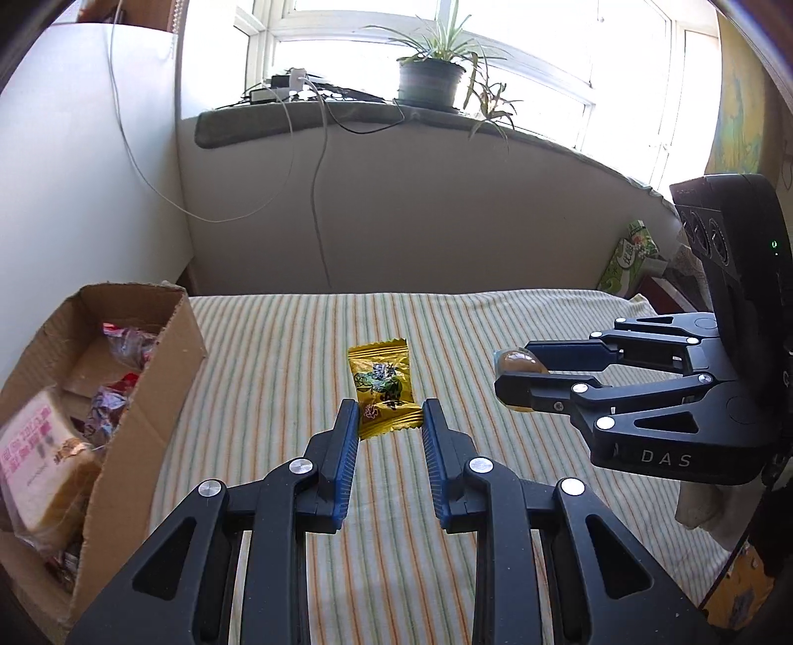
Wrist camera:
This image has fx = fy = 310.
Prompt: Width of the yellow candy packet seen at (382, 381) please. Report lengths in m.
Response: 0.023 m

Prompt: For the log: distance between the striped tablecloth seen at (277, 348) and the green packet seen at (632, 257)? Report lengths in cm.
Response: 97.2 cm

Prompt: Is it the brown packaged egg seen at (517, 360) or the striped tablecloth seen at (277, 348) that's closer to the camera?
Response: the brown packaged egg

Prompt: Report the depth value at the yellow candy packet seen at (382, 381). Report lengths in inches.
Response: 4.9 in

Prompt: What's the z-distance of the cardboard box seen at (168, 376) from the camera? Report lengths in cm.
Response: 16.4 cm

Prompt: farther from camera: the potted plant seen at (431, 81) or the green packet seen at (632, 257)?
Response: the green packet

